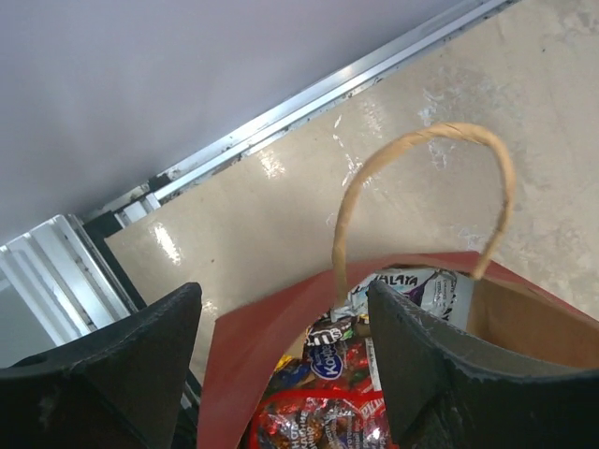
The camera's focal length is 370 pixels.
jaw tips to the brown candy pack located at (328, 336) forward along the gripper's axis = 9cm
the pale wrapper located at (427, 291) along-axis distance ahead of gripper = 13cm
the red cookie bag located at (318, 422) from gripper fingertips = 25cm
the pale wrapper located at (427, 291) side relative to gripper (left/right) = Right
the brown candy pack located at (328, 336) L/R of the gripper = Right
